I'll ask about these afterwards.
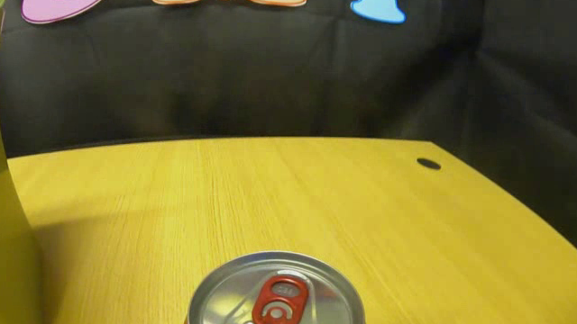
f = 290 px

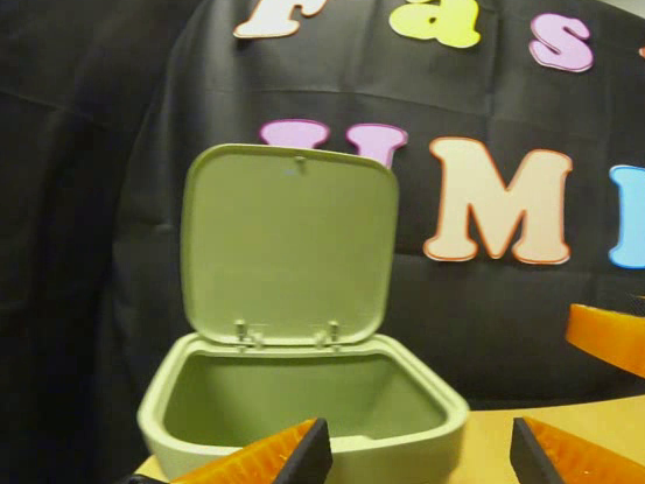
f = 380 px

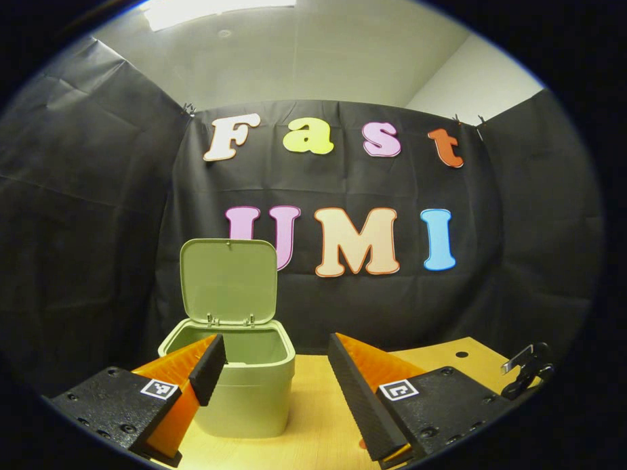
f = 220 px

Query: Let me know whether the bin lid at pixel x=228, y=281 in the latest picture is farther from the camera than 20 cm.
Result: Yes.
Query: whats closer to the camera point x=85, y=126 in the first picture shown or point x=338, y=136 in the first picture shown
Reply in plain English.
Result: Point x=85, y=126 in the first picture shown is nearer.
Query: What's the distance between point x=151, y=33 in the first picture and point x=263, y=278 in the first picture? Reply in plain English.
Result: It's about 60.4 cm.
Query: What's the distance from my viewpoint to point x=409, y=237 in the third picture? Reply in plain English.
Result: Point x=409, y=237 in the third picture sits about 79.2 cm away.
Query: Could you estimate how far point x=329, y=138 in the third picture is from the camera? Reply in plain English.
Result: Depth: 85.6 cm.
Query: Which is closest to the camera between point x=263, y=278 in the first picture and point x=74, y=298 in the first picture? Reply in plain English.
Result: Going with point x=263, y=278 in the first picture.
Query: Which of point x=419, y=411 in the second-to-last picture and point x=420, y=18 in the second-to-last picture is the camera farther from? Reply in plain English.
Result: Probably point x=420, y=18 in the second-to-last picture.
